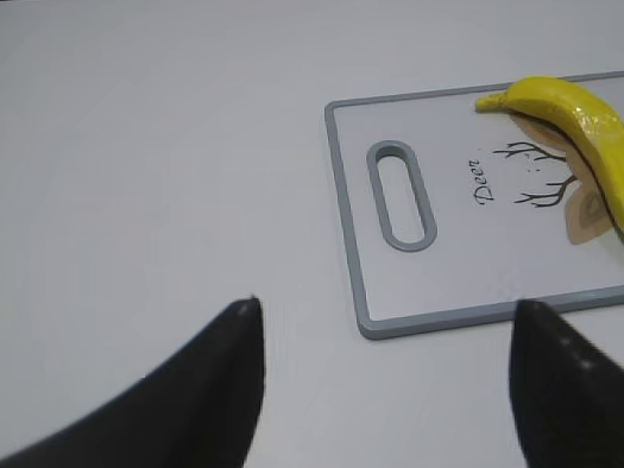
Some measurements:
> How broad is the handle @ 382,150?
approximately 4.0 cm
